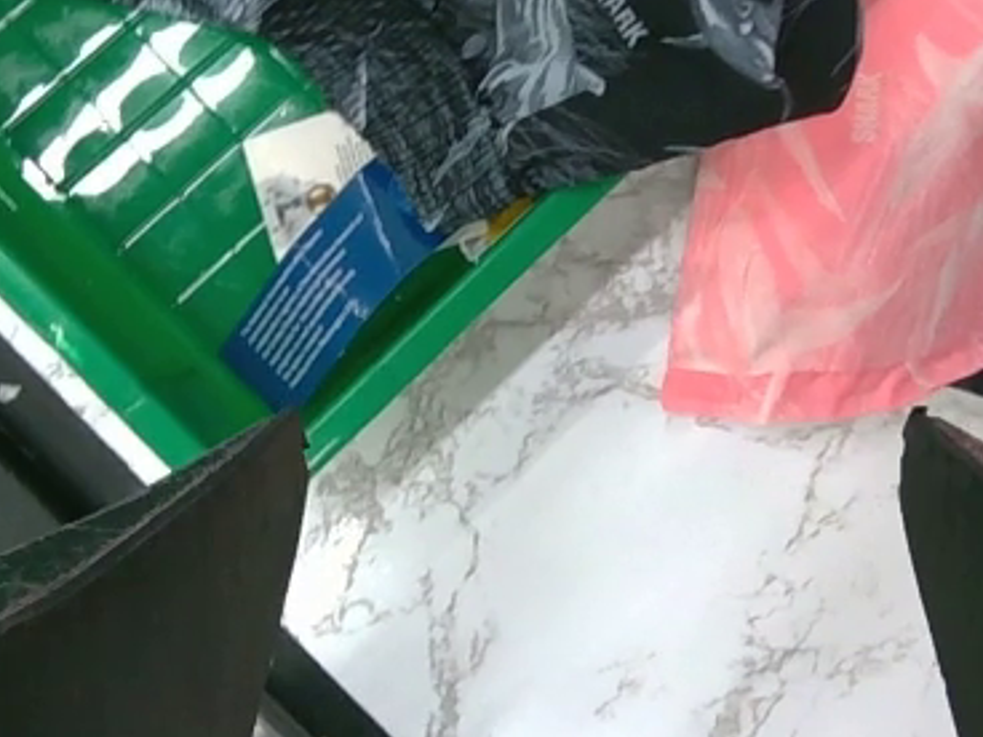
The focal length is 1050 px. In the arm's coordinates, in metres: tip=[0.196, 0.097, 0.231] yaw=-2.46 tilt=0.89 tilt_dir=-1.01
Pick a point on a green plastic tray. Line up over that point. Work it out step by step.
Green plastic tray: at (60, 132)
Spot straight below the gripper: (509, 372)
Gap right in the image ≈ -0.148 m
Gap up in the image ≈ 0.081 m
Image right, in the arm's axes = (cos(yaw), sin(yaw)) = (cos(-2.46), sin(-2.46)) = (-0.777, -0.630)
Image up, in the arm's axes = (-sin(yaw), cos(yaw)) = (0.630, -0.777)
Move = gap right · image right + gap up · image up = -0.148 · (-0.777, -0.630) + 0.081 · (0.630, -0.777) = (0.166, 0.030) m
New position = tip + move = (0.196, 0.097) + (0.166, 0.030) = (0.362, 0.127) m
Length of the move = √(0.166² + 0.030²) = 0.169 m
Lined up already (within 0.02 m)? 0.169 ≥ 0.02, so no
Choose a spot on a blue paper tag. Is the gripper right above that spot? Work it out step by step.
Blue paper tag: at (361, 247)
Spot straight below the gripper: (509, 372)
Gap right in the image ≈ -0.048 m
Gap up in the image ≈ 0.041 m
Image right, in the arm's axes = (cos(yaw), sin(yaw)) = (cos(-2.46), sin(-2.46)) = (-0.777, -0.630)
Image up, in the arm's axes = (-sin(yaw), cos(yaw)) = (0.630, -0.777)
Move = gap right · image right + gap up · image up = -0.048 · (-0.777, -0.630) + 0.041 · (0.630, -0.777) = (0.063, -0.002) m
New position = tip + move = (0.196, 0.097) + (0.063, -0.002) = (0.259, 0.095) m
Length of the move = √(0.063² + (-0.002)²) = 0.063 m
Lined up (within 0.02 m)? 0.063 ≥ 0.02, so no
